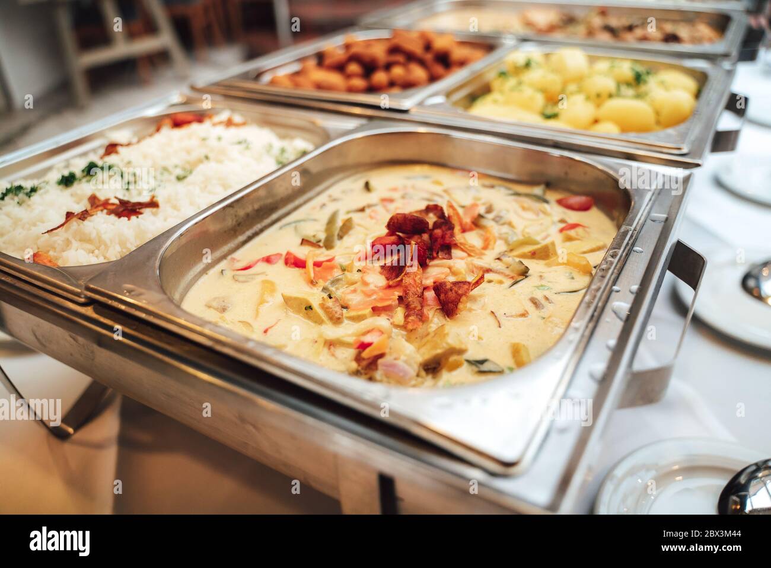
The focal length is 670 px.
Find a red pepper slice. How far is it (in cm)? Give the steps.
Location: (301, 261)
Edge pixels: (284, 259), (333, 259)
Size in pixels = 333 - 284 = 49 px
Real size ~ 3.4 cm
Distance from the camera = focal length * real size / size in pixels = 670 * 3.4 / 49 = 46.5 cm
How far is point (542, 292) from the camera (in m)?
0.433
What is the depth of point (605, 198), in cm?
51.7
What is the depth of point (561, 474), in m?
0.286
